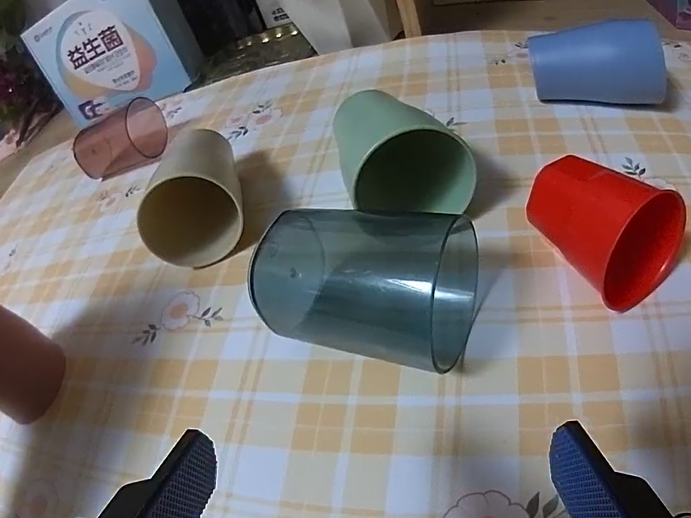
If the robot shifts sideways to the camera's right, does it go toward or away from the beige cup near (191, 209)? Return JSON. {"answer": "away from"}
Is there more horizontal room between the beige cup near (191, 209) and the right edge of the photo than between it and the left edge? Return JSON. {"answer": "yes"}
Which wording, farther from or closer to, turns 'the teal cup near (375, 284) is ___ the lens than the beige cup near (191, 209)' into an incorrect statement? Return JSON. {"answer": "farther from"}
